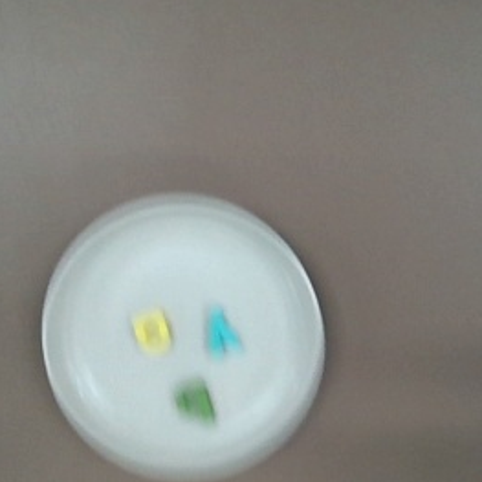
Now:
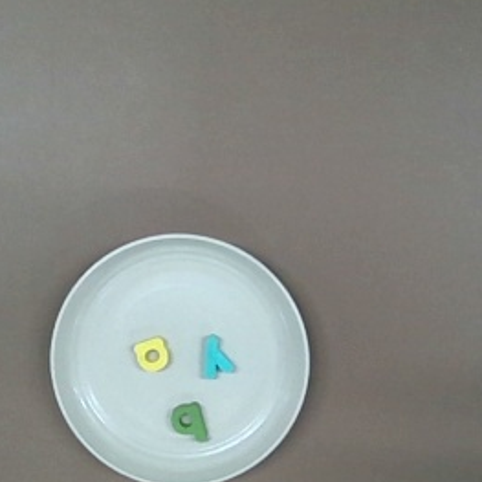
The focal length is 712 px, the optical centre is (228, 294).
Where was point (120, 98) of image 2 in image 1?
[106, 53]
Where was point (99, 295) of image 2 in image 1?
[93, 270]
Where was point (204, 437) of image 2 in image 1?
[212, 421]
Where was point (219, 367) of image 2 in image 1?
[224, 343]
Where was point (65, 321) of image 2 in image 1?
[55, 299]
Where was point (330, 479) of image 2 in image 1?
[350, 459]
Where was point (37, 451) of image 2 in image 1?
[33, 441]
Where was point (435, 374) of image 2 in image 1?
[460, 343]
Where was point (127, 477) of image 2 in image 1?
[131, 465]
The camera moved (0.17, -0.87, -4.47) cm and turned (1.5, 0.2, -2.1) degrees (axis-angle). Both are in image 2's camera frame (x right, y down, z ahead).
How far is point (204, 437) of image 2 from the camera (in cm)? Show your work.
Same point in image 1: (212, 421)
Lens distortion: small
With the camera's turn undone = (212, 421) rotated by (-1.5, -0.2, 2.1) degrees = (204, 440)
Disparity in y = 440 − 437 = 3 px, too small to triangulate
Estimated depth ≈ 56.7 cm
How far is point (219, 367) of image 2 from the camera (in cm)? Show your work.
Same point in image 1: (224, 343)
Lens distortion: small
With the camera's turn undone = (224, 343) rotated by (-1.5, -0.2, 2.1) degrees = (219, 362)
Disparity in y = 362 − 367 = -5 px, too small to triangulate
Estimated depth ≈ 56.2 cm
